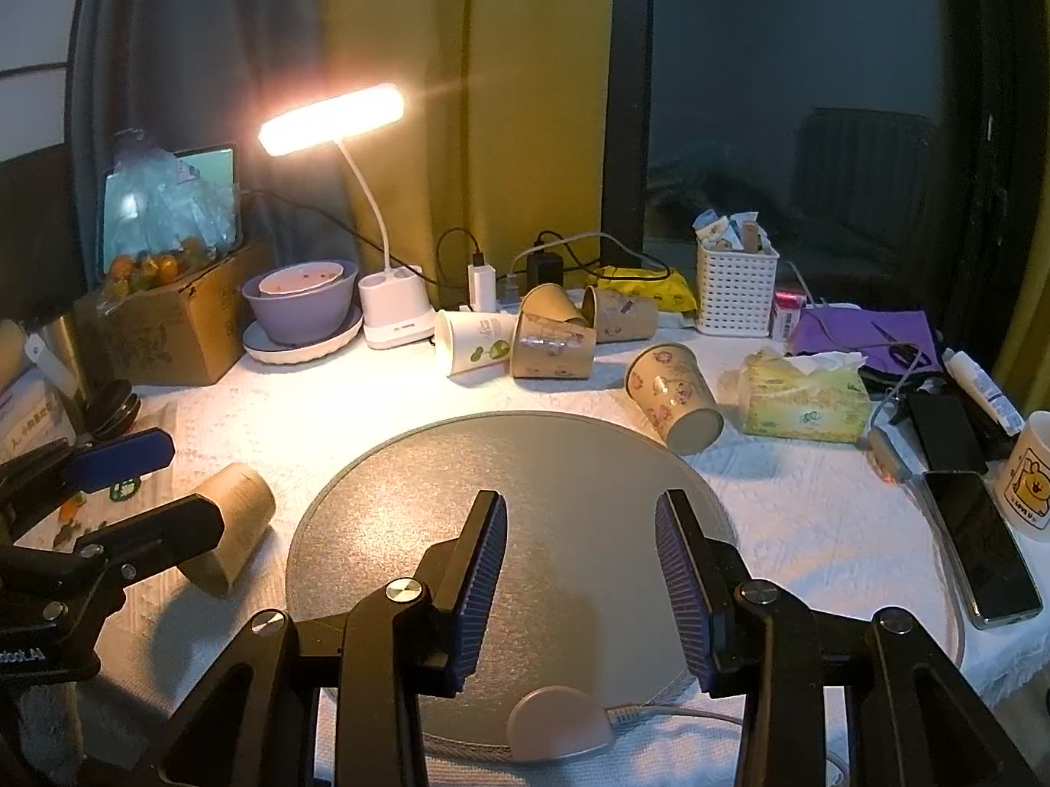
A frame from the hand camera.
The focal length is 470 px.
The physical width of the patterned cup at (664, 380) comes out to 58 mm.
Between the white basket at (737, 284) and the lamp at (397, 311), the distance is 448 mm.
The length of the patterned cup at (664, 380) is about 100 mm.
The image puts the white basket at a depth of 574 mm.
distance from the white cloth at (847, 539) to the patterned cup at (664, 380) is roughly 200 mm
